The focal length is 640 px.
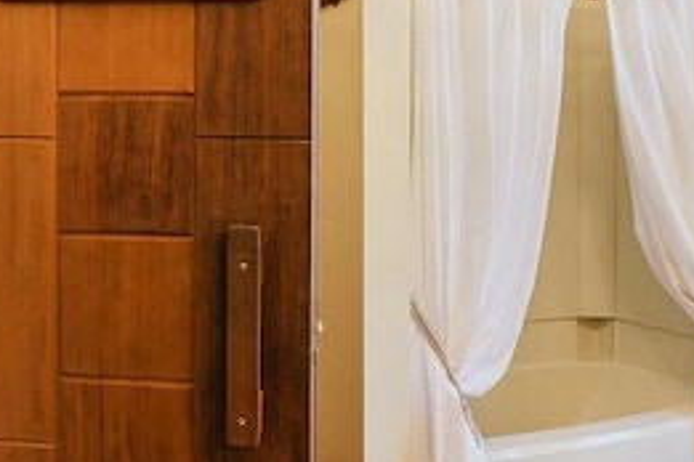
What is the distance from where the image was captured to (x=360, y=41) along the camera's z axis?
1.78 metres

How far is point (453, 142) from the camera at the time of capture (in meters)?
1.96

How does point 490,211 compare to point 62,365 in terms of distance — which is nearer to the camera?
point 62,365

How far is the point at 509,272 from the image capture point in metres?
2.14

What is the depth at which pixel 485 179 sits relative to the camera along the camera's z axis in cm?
210

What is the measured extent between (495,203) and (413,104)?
1.45ft

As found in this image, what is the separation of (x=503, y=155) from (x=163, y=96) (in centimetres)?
143

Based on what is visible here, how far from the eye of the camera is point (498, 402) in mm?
3017

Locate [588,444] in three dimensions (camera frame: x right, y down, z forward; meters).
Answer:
(0.75, 0.67, 2.30)

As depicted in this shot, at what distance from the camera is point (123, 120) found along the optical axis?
89cm

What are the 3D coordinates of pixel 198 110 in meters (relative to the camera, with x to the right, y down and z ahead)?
(-0.22, -0.18, 0.90)

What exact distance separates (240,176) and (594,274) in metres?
2.63

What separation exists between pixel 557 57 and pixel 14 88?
5.88 feet

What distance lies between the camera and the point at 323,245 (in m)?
2.06

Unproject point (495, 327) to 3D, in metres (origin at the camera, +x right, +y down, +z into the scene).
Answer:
(0.43, 0.29, 2.13)

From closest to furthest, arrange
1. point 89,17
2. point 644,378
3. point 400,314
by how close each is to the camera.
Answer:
point 89,17, point 400,314, point 644,378

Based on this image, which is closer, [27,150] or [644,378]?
[27,150]

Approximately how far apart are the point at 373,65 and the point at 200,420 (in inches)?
45.6

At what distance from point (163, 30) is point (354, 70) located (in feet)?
3.26

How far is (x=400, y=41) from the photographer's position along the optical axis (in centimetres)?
181

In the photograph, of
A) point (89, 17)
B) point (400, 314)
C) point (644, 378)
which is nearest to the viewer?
point (89, 17)

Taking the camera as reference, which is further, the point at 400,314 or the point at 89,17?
the point at 400,314

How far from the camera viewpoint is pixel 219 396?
0.95 meters
